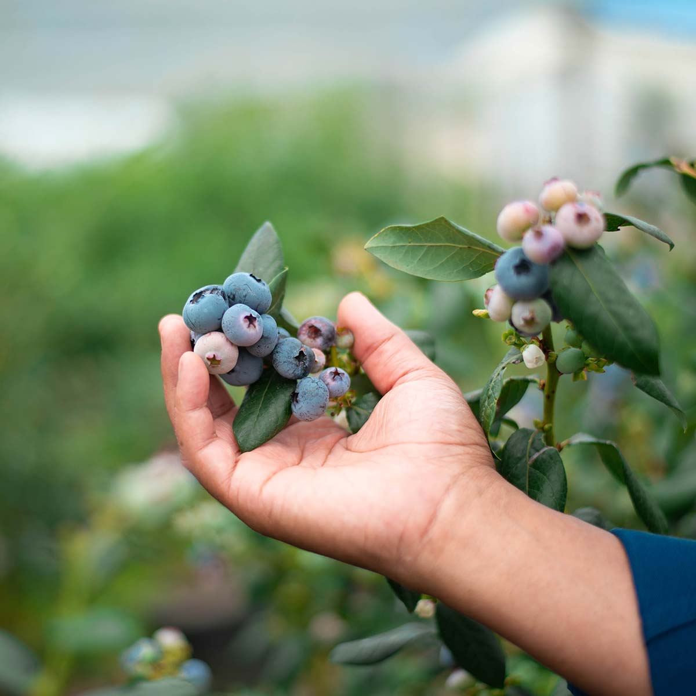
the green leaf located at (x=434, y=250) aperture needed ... 2.0 cm
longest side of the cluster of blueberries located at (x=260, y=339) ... 6.4 cm
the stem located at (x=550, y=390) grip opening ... 0.4 cm
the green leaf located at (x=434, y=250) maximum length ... 4.4 cm
